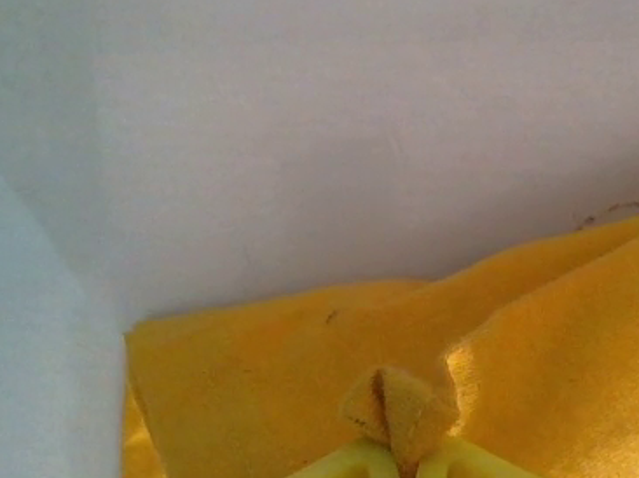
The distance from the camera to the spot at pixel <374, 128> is 176 millimeters.
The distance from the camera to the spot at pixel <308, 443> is 161 millimeters.
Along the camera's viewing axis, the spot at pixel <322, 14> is 174 millimeters out.
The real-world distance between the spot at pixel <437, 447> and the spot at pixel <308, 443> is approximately 80 millimeters.
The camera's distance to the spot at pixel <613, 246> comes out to 169 millimeters.
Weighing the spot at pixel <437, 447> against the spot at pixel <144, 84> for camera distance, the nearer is the spot at pixel <437, 447>.
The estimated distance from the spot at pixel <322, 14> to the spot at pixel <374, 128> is 32 millimeters.
